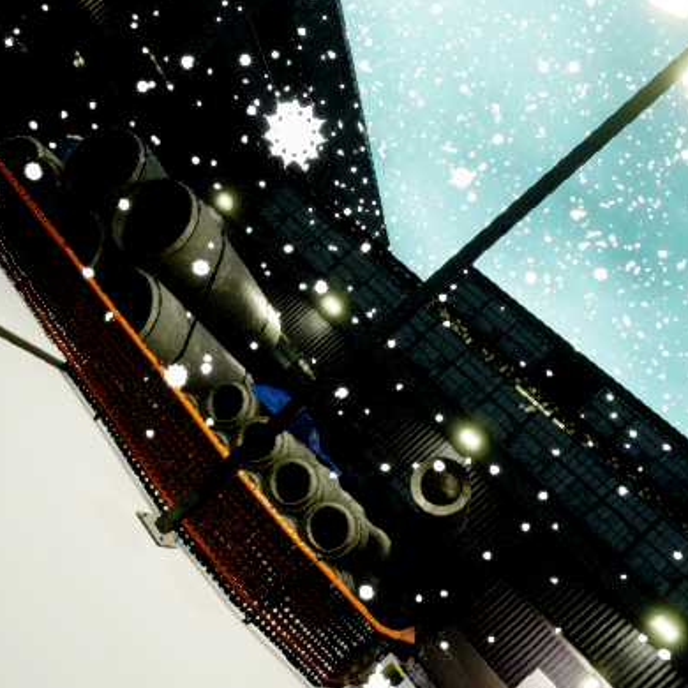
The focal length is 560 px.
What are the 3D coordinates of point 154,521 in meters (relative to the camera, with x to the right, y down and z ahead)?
(-2.39, 2.24, 6.74)

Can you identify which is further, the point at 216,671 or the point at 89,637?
the point at 216,671

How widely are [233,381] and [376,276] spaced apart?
8.32 m

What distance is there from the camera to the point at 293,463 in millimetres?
10362

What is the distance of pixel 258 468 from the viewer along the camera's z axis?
415 inches

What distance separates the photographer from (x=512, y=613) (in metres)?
15.5

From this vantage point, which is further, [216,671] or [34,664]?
[216,671]

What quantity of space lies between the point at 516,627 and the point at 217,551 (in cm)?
1174

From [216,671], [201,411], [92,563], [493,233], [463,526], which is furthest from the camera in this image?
[463,526]

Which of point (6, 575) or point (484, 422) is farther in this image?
point (484, 422)

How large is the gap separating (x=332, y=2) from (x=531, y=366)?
1778cm

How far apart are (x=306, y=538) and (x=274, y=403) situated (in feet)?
9.97

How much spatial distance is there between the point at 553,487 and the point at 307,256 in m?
10.4

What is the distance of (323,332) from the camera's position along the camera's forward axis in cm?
1788

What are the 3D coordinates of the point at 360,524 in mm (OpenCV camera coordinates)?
(292, 3304, 9977)

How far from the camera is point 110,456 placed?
24.2 feet

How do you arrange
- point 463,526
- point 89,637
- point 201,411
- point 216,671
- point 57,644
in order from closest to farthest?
point 57,644
point 89,637
point 216,671
point 201,411
point 463,526

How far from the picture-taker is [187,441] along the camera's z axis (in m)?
7.51

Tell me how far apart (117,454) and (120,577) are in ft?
9.64

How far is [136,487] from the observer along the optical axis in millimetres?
7280

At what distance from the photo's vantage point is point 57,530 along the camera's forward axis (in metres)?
4.83

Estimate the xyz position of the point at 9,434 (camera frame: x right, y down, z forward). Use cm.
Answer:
(-341, 93, 544)

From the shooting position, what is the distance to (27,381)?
688 cm
